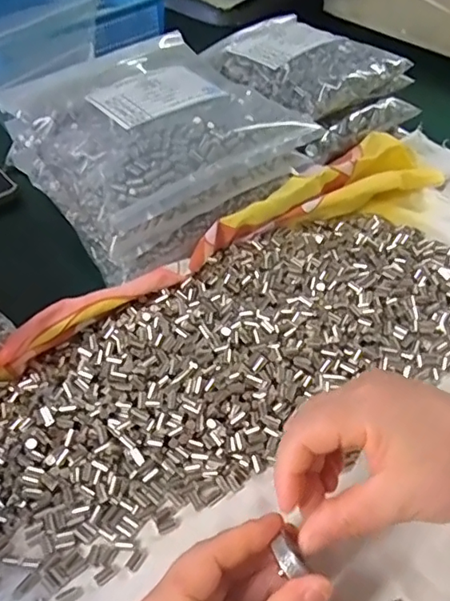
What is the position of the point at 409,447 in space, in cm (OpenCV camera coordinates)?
(8.2, 6.5, 24.1)

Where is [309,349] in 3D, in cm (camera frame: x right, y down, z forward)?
(5.8, 3.3, 37.3)

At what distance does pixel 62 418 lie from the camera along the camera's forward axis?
350 millimetres

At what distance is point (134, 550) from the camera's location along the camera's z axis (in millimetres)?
311

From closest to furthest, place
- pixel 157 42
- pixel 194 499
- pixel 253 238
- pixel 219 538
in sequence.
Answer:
pixel 219 538, pixel 194 499, pixel 253 238, pixel 157 42

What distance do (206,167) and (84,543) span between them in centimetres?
26.5

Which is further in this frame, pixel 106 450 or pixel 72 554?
pixel 106 450

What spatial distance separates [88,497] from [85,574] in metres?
0.042

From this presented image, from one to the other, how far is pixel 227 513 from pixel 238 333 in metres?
0.117

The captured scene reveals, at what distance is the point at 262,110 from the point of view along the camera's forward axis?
450 millimetres

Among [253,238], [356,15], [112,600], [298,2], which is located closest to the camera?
[112,600]

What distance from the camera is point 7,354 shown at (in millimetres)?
358

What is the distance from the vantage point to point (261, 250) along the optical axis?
0.448 m

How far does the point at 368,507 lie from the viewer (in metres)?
0.246

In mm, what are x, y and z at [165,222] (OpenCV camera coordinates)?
(-46, -60, 422)

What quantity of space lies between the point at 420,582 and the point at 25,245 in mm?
483

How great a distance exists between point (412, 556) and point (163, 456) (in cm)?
15.1

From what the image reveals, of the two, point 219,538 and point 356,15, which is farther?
point 356,15

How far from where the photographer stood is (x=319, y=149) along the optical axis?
19.45 inches

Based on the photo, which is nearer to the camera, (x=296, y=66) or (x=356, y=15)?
(x=296, y=66)

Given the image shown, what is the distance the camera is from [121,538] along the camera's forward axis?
31.5 cm

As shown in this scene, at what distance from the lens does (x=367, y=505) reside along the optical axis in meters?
0.246

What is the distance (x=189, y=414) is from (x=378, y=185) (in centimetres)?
26.9
